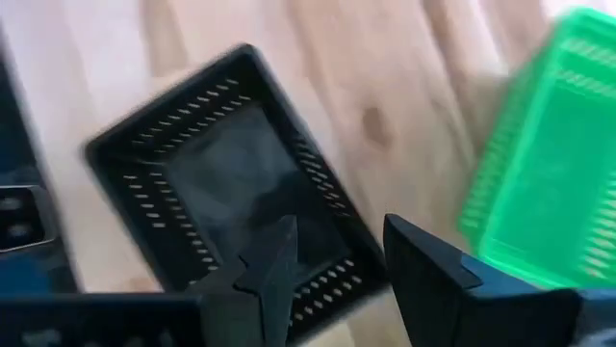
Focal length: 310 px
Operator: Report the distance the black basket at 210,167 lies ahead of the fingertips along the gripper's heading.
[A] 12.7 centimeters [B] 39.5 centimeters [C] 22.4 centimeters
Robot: [A] 12.7 centimeters
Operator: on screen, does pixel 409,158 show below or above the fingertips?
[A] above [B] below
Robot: [A] above
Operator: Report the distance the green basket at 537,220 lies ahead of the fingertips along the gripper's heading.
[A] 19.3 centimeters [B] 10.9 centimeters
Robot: [B] 10.9 centimeters
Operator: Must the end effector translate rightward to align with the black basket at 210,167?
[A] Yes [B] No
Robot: [B] No
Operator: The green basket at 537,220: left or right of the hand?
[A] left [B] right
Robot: [B] right
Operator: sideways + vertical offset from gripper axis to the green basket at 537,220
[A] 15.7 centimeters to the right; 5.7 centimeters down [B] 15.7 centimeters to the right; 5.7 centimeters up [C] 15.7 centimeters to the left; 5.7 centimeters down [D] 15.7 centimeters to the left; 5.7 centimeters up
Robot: [A] 15.7 centimeters to the right; 5.7 centimeters down
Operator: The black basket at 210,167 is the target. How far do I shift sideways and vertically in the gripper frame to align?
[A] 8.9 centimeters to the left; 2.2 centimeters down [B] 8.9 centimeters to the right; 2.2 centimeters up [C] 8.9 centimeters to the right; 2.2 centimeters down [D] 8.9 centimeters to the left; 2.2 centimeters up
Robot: [A] 8.9 centimeters to the left; 2.2 centimeters down
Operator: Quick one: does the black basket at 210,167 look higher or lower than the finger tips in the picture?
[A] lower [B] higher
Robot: [B] higher
